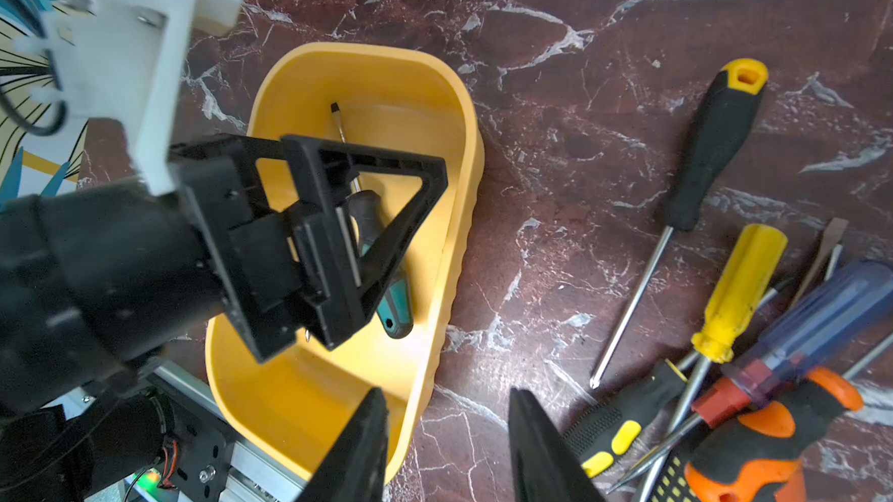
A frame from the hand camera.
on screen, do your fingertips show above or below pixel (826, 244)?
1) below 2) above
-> 1
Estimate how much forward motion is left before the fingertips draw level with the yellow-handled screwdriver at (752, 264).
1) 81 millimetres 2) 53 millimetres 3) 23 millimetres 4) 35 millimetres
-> 1
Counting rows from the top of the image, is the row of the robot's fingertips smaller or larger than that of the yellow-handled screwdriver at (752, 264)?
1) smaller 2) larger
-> 2
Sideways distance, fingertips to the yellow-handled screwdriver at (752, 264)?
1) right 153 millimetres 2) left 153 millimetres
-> 1
